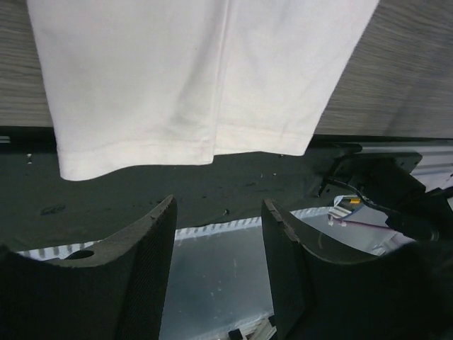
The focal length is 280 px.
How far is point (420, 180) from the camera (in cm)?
51.2
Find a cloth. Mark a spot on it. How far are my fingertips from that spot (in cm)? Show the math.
Where the fingertips would meet: at (220, 205), depth ≈ 14.9 cm
Cloth: at (154, 81), depth ≈ 19.5 cm
Ahead = object depth − fingertip depth = 19.5 − 14.9 = 4.6 cm
Right of the fingertips ≈ -4.8 cm
Down from the fingertips ≈ -8.1 cm
Straight-line distance = √(ahead² + right² + down²) = √(4.6² + (-4.8)² + (-8.1)²) = 10.5 cm
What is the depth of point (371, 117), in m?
0.327
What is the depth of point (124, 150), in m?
0.214
